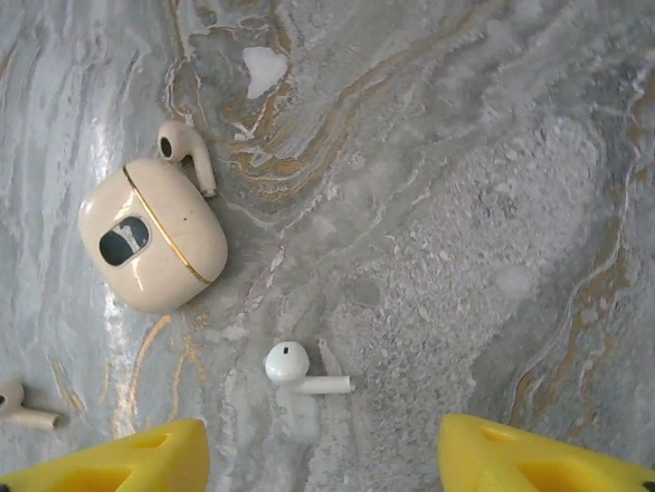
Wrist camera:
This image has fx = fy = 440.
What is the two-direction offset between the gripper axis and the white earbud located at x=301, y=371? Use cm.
0.6 cm left, then 3.0 cm down.

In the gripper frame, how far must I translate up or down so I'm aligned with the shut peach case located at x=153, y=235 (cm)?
1.9 cm up.

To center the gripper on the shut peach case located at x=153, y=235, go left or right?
Left.

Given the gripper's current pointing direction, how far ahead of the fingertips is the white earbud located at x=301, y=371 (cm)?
About 5.9 cm.

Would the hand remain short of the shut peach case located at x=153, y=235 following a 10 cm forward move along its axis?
No.

